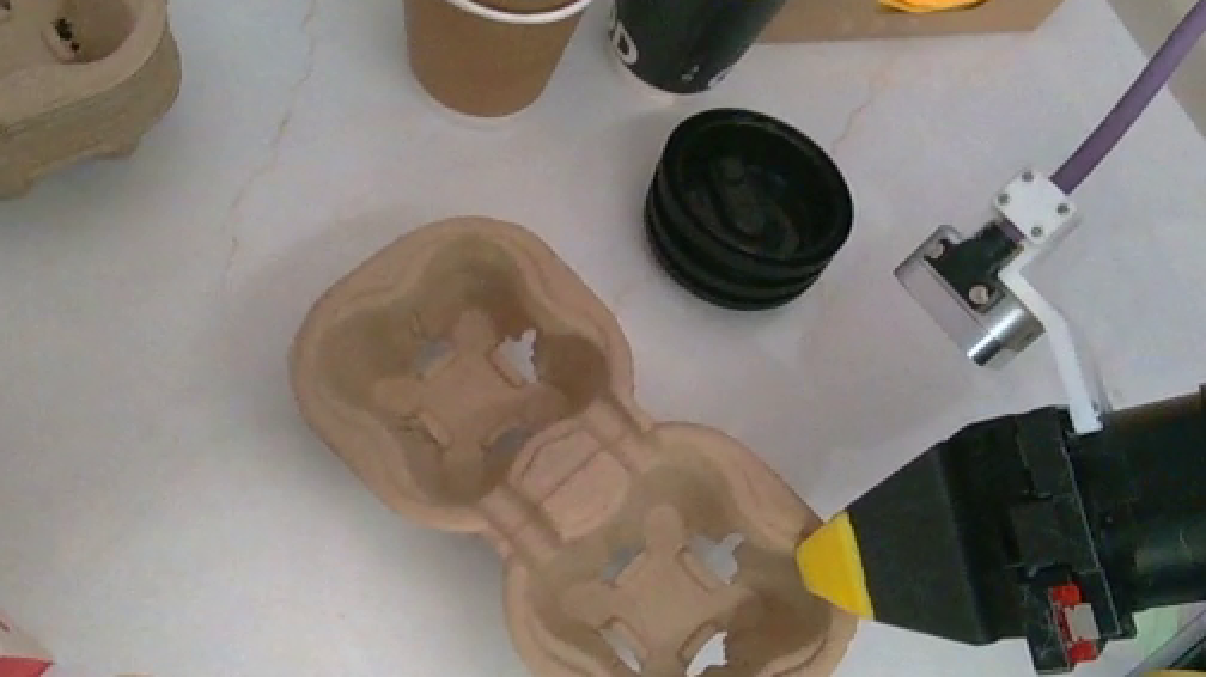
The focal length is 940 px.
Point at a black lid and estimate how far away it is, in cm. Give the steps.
Pixel: (752, 209)
Edges: (659, 168), (833, 255)
Apparent size = sqrt((833 - 659)^2 + (255 - 168)^2) = 195 px
True size ≈ 8.3 cm
Depth = focal length * true size / apparent size = 940 * 8.3 / 195 = 40.0 cm
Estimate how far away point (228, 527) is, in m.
0.349
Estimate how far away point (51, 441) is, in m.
0.341
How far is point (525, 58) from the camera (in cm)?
38.2
